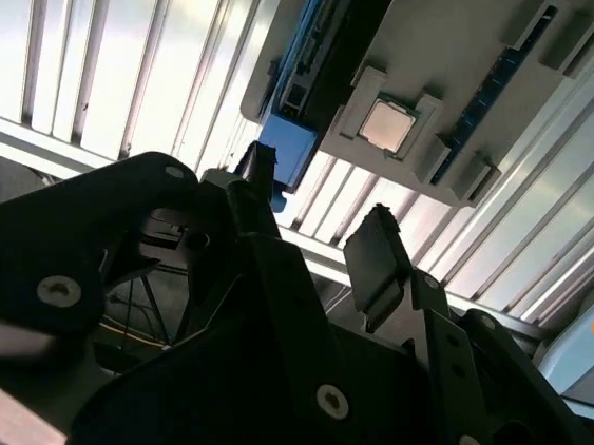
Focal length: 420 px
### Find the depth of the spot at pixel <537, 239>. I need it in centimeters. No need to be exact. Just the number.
39

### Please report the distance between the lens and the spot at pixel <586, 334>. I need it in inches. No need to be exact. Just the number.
16

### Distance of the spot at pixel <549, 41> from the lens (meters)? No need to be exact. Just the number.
0.29

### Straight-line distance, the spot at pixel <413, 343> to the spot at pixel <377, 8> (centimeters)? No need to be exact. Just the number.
12

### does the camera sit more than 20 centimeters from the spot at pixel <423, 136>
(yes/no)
Yes

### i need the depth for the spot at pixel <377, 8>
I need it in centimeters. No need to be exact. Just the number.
15

